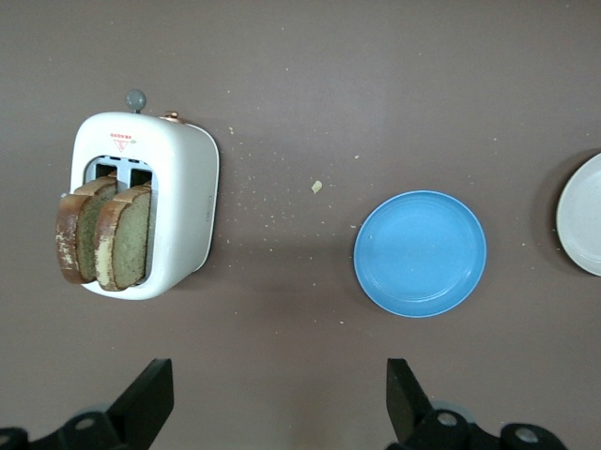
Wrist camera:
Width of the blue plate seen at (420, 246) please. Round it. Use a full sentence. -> The blue plate seen at (420, 246) is approximately 20 centimeters in width.
